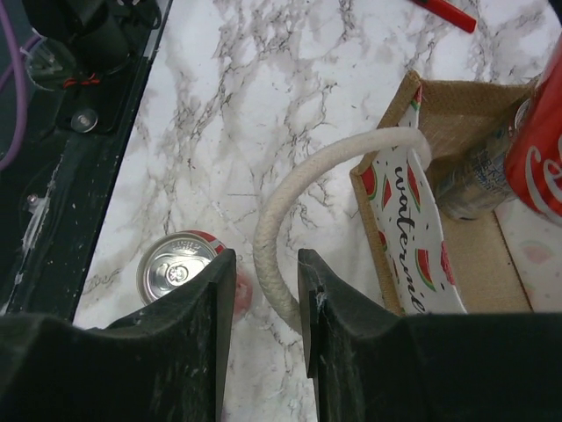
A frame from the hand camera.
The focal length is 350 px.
Query: What distance is the red cola can at column 533, row 160 from the camera at?
Result: 13.3 cm
Query: From the wrist camera, does the red cola can at column 533, row 160 show up left or right of the gripper?
Result: Right
